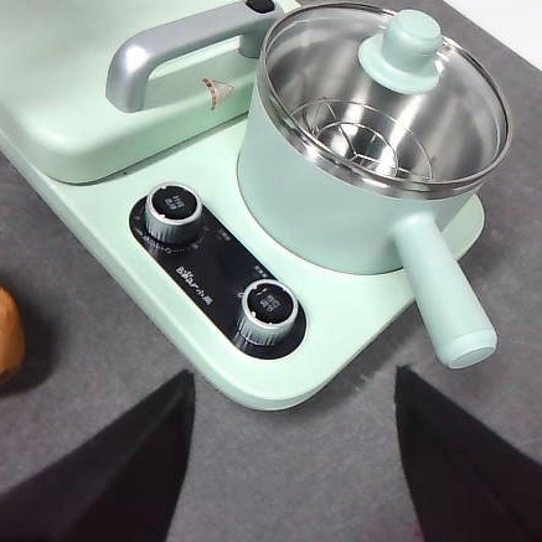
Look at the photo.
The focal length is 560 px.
To get my fingers lined up with the nudged handle near (247, 19), which way and how far do I move sideways? Tell me briefly. Looks like 3.1 cm left.
What lateral correction lines the TCP up with the lid near (378, 66)? Tell me briefly. About 4.6 cm right, I think.
How far into the scene is the lid near (378, 66), counting from the camera? Tell me briefly. 30.9 cm from the camera.
